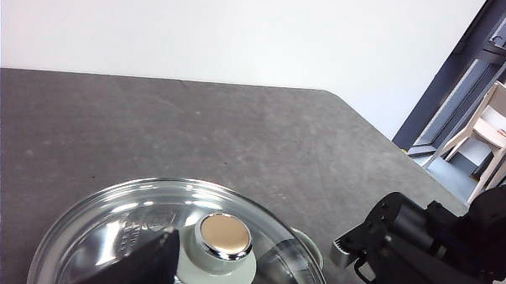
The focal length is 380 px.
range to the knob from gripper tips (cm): 15.4
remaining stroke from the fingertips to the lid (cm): 16.1
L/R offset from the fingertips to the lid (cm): left: 14.5
